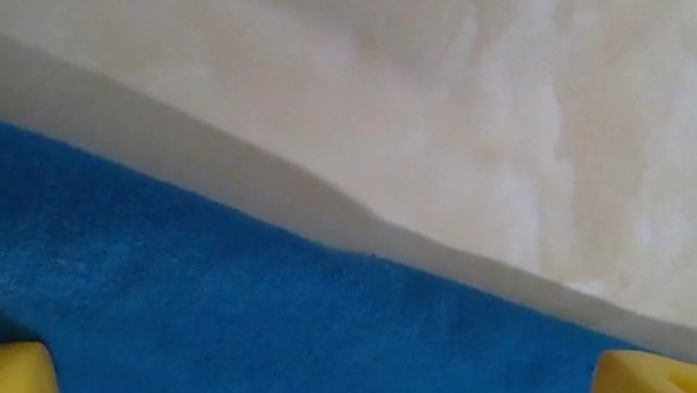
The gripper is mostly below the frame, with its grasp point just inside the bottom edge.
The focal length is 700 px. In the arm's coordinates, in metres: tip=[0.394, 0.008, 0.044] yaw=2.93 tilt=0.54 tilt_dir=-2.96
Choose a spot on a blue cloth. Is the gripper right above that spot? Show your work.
Blue cloth: pixel (271, 388)
Going straight down, the gripper lands at: (267, 323)
Offset right in the image ≈ 0.002 m
Offset up in the image ≈ -0.013 m
Image right, in the arm's axes = (cos(yaw), sin(yaw)) = (cos(2.93), sin(2.93)) = (-0.978, 0.210)
Image up, in the arm's axes = (-sin(yaw), cos(yaw)) = (-0.210, -0.978)
Move = offset right × image right + offset up × image up = 0.002 × (-0.978, 0.210) + (-0.013) × (-0.210, -0.978) = (0.001, 0.013) m
Target = tip + move = (0.394, 0.008) + (0.001, 0.013) = (0.395, 0.021) m
Length of the move = √(0.001² + 0.013²) = 0.013 m
Lined up (within 0.02 m)? 0.013 < 0.02, so yes
